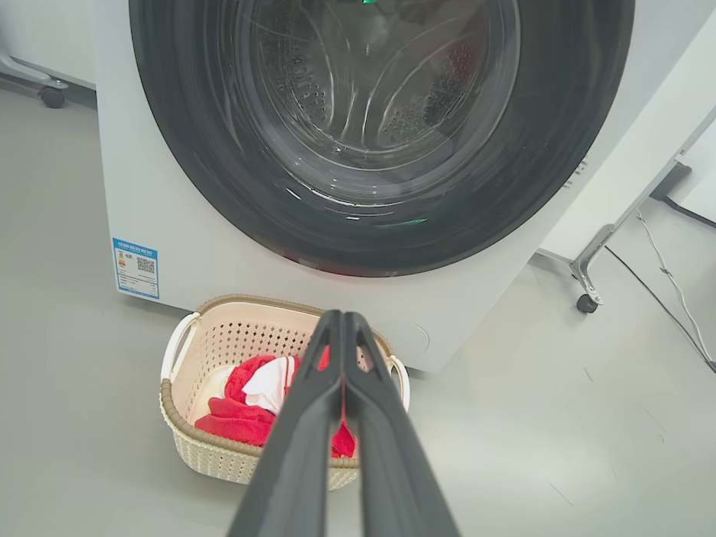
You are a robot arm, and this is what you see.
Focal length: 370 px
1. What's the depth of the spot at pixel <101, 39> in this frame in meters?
0.375
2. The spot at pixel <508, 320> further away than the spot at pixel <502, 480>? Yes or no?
Yes.
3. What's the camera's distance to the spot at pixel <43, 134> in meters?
0.915
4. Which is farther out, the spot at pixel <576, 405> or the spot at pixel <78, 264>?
spot at pixel <576, 405>
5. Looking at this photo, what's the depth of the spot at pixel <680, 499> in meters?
0.686
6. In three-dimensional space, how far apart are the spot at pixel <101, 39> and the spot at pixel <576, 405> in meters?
1.011
